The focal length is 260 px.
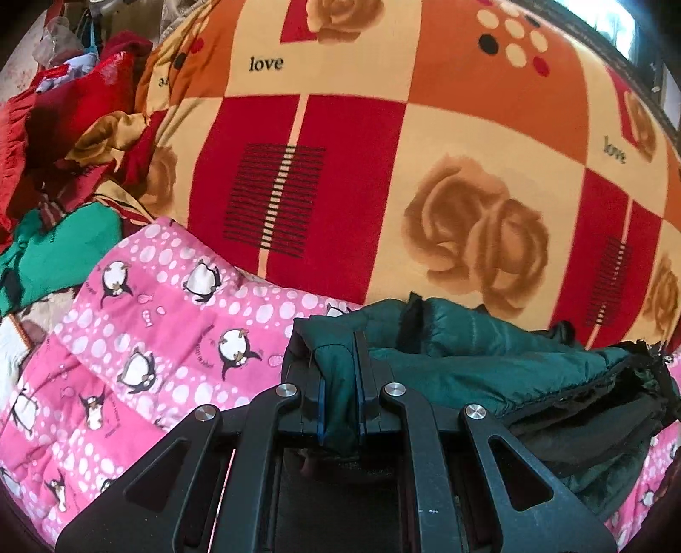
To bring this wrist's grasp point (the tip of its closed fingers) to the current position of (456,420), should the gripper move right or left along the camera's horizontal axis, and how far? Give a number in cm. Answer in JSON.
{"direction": "right", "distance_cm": 3.7}

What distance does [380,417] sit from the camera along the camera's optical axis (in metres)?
0.071

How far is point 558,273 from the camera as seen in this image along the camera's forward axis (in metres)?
0.259

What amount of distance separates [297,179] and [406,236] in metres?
0.149

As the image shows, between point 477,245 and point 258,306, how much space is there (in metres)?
0.263

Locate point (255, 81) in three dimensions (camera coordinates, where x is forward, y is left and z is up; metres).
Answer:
(0.281, 0.115, 0.279)

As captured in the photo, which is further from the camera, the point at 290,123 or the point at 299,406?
the point at 290,123

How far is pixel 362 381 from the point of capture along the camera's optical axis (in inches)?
3.20

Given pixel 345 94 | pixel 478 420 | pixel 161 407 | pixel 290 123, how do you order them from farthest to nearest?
pixel 290 123, pixel 345 94, pixel 161 407, pixel 478 420

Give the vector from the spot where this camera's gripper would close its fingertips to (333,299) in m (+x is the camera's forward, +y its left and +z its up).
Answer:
(0.183, 0.004, 0.010)

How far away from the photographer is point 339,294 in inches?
12.51

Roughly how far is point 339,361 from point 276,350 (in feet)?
0.574

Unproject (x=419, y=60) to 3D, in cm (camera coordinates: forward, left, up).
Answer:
(22.5, -10.0, 26.5)

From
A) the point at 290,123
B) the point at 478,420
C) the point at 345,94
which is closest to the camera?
the point at 478,420

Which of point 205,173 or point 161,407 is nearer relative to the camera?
point 161,407

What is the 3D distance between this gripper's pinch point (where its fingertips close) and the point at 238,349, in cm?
16.3

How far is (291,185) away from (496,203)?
0.250 m

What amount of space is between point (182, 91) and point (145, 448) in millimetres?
486

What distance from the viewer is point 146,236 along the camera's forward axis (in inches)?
10.61

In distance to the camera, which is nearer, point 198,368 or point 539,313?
point 198,368

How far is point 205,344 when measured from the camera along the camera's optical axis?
0.818 feet

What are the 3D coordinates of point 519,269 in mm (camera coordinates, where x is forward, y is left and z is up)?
(270, -226, 12)

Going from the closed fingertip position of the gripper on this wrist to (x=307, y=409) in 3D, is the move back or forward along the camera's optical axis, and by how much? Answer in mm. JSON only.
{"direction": "back", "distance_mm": 56}

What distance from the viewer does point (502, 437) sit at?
0.173ft

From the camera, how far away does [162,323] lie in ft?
0.819

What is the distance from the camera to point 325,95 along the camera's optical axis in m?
0.274

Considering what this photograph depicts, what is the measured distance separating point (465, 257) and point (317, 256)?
0.177 metres
